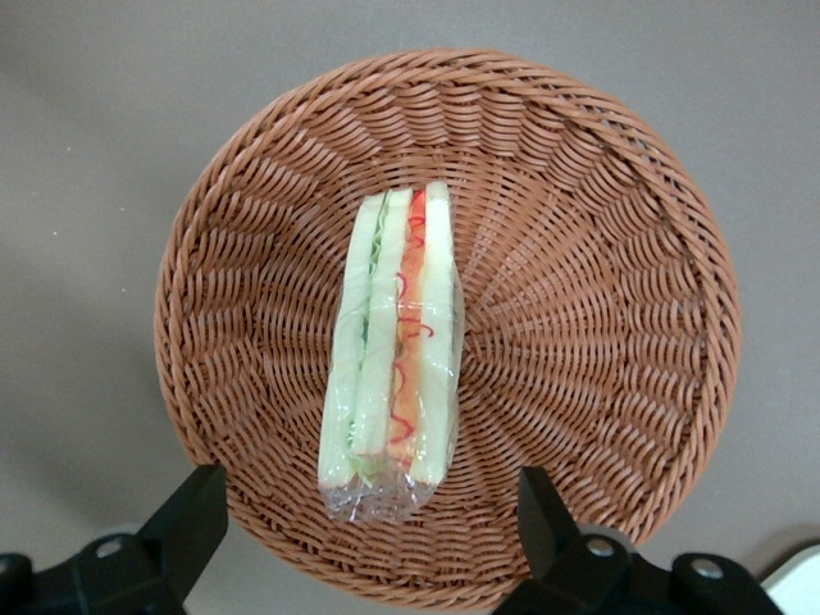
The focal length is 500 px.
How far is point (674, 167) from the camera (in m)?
0.22
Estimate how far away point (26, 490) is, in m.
0.35
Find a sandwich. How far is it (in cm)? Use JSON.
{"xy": [395, 352], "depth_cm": 20.1}
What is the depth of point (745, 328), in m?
0.29
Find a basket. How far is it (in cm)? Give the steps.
Pixel: (602, 322)
Edges: (180, 437), (710, 211)
Size in the image = sqrt((710 - 180)**2 + (437 - 211)**2) = 576 px
Real size ~ 29.0 cm
Distance from the camera = focal length * real size / size in the image = 500 * 29.0 / 576 = 25.2 cm
